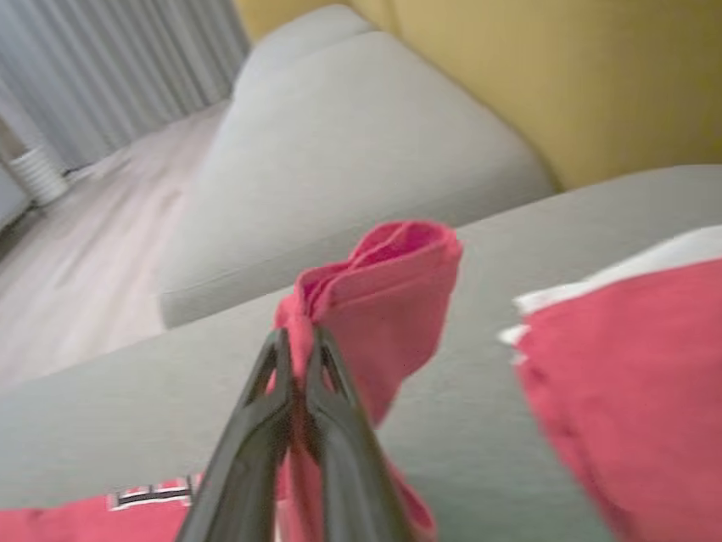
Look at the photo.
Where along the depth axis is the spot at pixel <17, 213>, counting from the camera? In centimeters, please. 237.2 centimeters
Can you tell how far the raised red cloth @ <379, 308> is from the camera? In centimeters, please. 12.3 centimeters
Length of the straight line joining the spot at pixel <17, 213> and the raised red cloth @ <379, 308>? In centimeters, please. 316.0 centimeters
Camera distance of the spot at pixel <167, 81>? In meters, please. 3.269 meters
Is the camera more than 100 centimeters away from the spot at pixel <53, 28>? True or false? true
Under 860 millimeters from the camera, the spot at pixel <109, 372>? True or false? true
